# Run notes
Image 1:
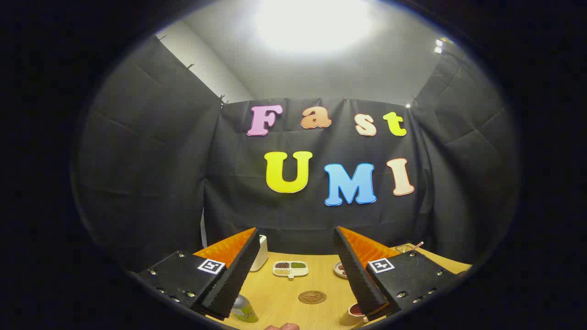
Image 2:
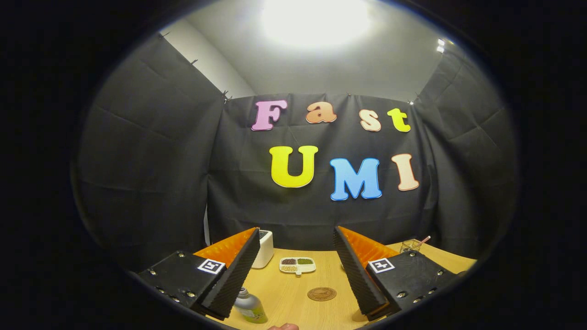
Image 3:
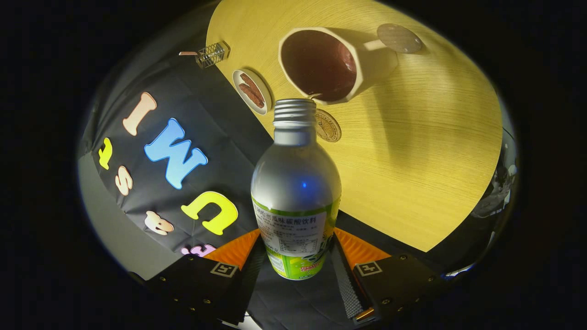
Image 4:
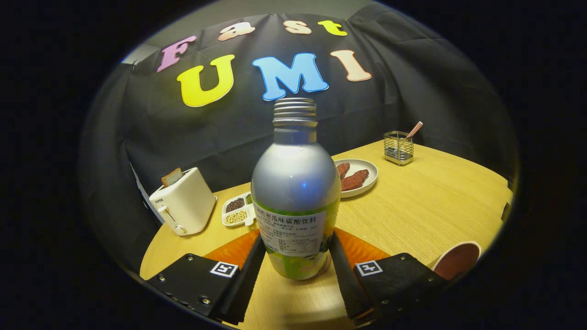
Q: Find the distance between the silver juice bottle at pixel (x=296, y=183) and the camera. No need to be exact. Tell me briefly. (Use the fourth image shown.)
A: I'd estimate 3 in.
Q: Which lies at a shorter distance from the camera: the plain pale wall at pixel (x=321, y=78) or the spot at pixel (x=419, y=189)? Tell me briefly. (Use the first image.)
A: The spot at pixel (x=419, y=189) is nearer the lens.
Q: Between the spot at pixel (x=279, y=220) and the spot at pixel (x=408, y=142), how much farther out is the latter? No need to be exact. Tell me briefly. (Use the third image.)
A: 5 in.
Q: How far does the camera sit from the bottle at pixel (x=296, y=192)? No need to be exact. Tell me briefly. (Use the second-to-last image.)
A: I'd say 3 in.
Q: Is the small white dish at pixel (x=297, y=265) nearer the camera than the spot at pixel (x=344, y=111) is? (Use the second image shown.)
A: Yep
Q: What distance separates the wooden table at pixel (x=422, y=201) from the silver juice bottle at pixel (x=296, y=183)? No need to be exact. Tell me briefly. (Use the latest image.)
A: It's about 13 in.
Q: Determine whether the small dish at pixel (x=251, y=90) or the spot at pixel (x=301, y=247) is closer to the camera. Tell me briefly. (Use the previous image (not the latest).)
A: Pretty sure it's the spot at pixel (x=301, y=247).
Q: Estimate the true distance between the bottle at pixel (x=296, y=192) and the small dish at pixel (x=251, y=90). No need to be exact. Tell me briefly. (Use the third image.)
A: Around 18 in.
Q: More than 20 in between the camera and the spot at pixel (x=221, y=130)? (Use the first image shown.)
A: Yep
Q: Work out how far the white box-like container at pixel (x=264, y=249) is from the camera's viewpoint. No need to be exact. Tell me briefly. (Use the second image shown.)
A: Estimated at 21 in.
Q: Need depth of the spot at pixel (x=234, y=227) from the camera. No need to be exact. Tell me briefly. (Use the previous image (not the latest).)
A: I'd estimate 32 in.
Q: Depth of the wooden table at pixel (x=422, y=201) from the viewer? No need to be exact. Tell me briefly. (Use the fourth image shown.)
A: 10 in.
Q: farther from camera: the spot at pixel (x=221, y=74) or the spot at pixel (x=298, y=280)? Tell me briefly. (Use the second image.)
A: That's the spot at pixel (x=221, y=74).
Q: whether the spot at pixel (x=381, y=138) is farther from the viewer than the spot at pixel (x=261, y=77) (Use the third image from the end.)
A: Nope
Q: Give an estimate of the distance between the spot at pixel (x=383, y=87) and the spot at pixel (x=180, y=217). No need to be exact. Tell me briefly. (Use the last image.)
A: I'd say 47 in.
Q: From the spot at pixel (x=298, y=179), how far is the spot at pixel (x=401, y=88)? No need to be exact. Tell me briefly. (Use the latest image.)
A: My estimate is 41 in.
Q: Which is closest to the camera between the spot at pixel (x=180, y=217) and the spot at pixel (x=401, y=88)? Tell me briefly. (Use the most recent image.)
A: The spot at pixel (x=180, y=217) is nearer.
